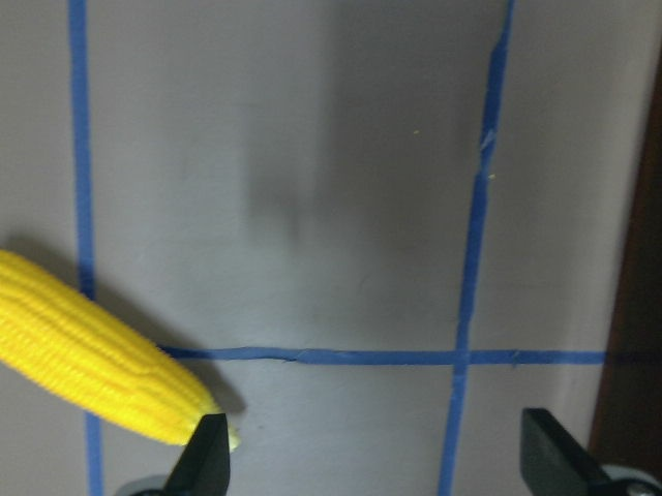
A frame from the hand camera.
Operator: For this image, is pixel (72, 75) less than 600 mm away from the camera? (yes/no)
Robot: Yes
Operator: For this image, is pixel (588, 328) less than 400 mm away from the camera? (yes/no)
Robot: Yes
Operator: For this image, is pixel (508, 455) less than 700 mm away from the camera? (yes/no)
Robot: Yes
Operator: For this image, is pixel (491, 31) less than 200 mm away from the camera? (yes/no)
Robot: No
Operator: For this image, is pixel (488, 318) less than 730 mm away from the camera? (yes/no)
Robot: Yes
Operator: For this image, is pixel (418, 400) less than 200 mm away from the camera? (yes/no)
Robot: No
